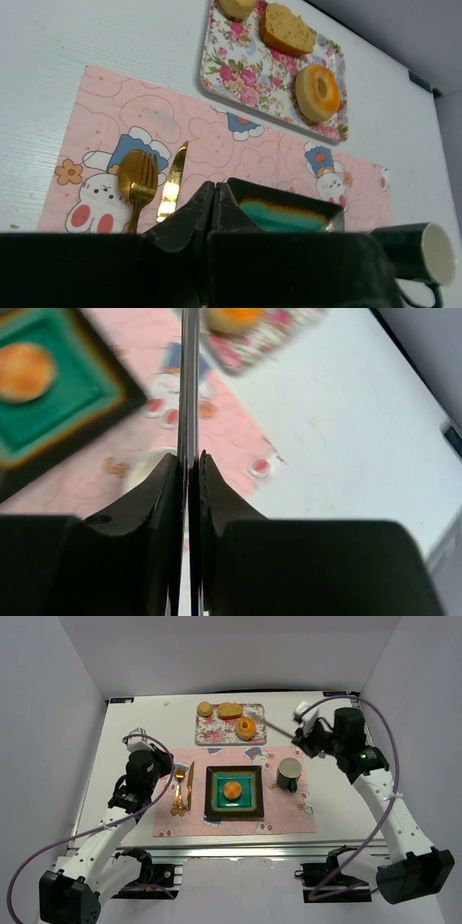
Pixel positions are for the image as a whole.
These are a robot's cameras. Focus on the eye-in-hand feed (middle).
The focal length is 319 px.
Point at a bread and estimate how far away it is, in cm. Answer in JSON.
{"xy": [17, 371], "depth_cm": 36.5}
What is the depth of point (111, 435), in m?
0.393
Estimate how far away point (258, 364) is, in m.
0.470
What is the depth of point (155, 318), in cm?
44.0
